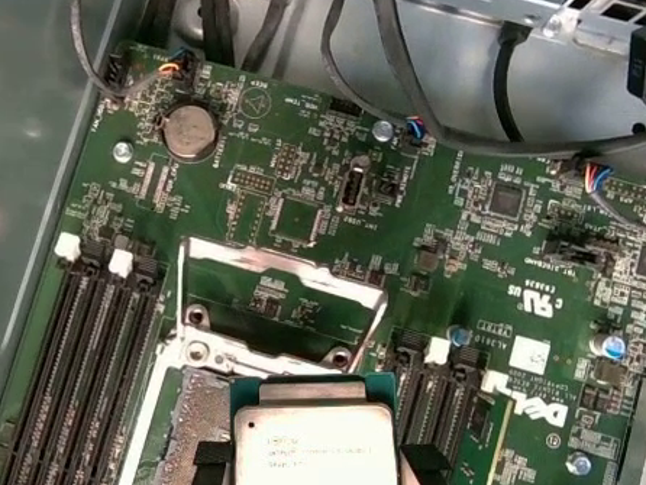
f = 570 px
What distance separates the circuit board located at <287, 177> from the camera (cm)? Reply in plain English. -> The camera is separated from the circuit board located at <287, 177> by 21.8cm.
Distance from camera: which is greater, the cpu located at <313, 474> or the point at <209, 29>? Reply in plain English. -> Between the point at <209, 29> and the cpu located at <313, 474>, the one that lies farther from the camera is the point at <209, 29>.
how far away is the point at <561, 320> from the camera in this shot
Give it in cm. Reply in plain English. -> The point at <561, 320> sits 22.0cm from the camera.
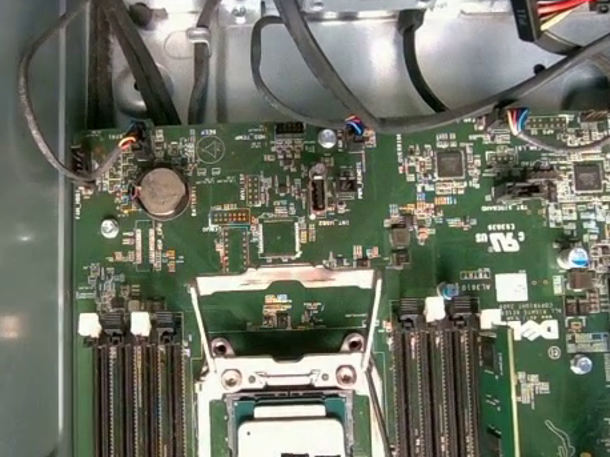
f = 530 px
What distance separates the green circuit board located at <285, 181> from the camera (cm)? Reply in plain English. -> The camera is separated from the green circuit board located at <285, 181> by 22.7cm.
how far away is the cpu cover located at <285, 279> from the camera in this shot
Give it in cm. Reply in plain English. -> The cpu cover located at <285, 279> sits 21.5cm from the camera.
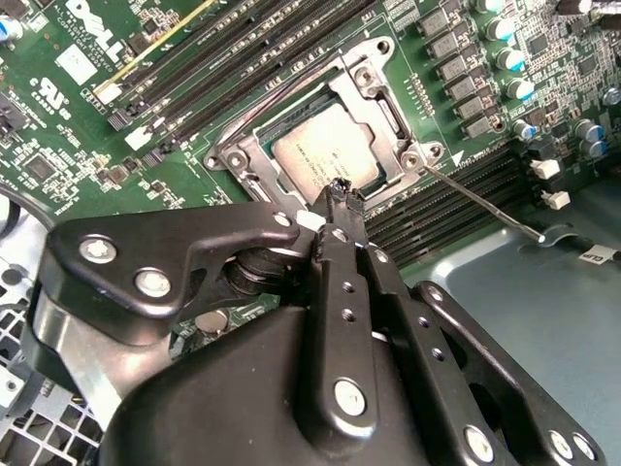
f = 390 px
What distance separates the point at <595, 407> from the camera (cm)? Reply in plain English. -> The camera is separated from the point at <595, 407> by 13.5cm.
how far away is the point at <521, 250> from the camera in this shot
Give it in cm. Reply in plain English. -> The point at <521, 250> sits 20.5cm from the camera.
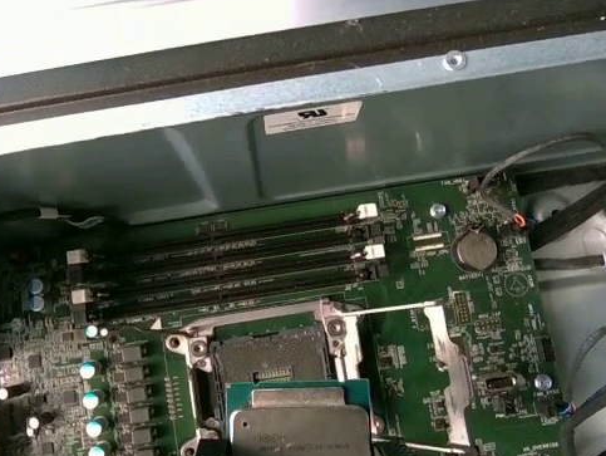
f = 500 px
What distance separates the cpu cover located at <446, 368> from the camera (cm)? Reply in plain English. -> The camera is separated from the cpu cover located at <446, 368> by 25.6cm.
how far away is the point at <403, 297> from the camera in this shot
Give it in cm. Reply in plain English. -> The point at <403, 297> sits 26.0cm from the camera.
